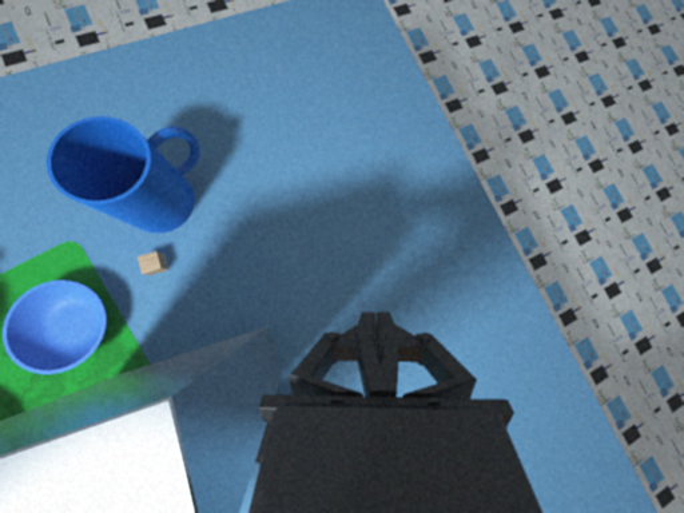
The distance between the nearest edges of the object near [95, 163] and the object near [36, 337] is 7 cm.
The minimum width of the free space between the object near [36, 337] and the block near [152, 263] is 4 cm.
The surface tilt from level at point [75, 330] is 0 deg.
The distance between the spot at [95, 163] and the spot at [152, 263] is 11 cm.
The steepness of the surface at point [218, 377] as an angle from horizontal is 90 deg.
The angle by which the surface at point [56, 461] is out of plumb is 90 deg.
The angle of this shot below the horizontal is 78 deg.
